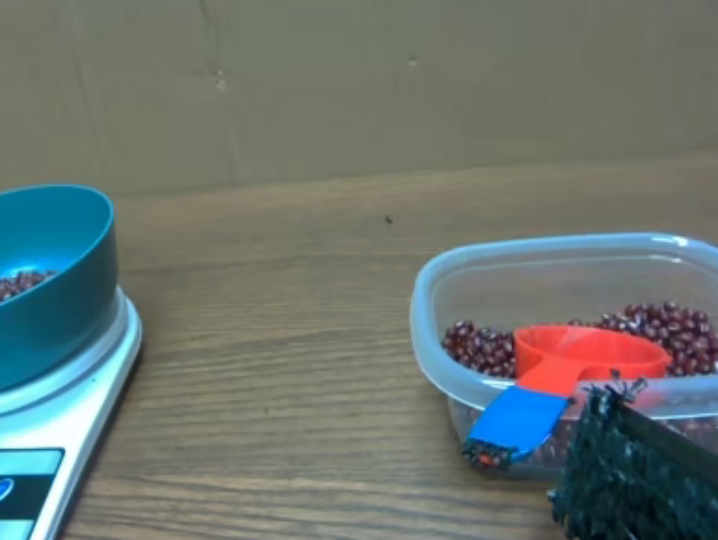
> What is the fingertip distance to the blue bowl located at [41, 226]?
approx. 38.8 cm
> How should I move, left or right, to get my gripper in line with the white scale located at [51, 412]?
left
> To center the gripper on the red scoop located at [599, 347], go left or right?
right
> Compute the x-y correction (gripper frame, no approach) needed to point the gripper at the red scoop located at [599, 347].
right by 14.6 cm, then down by 10.5 cm
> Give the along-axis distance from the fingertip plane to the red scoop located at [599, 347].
approx. 15.6 cm
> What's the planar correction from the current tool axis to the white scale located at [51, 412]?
left by 13.3 cm, then down by 17.8 cm
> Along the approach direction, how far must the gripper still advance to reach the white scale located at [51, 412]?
approx. 18.9 cm
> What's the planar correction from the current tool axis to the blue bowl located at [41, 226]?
left by 17.9 cm, then down by 12.6 cm
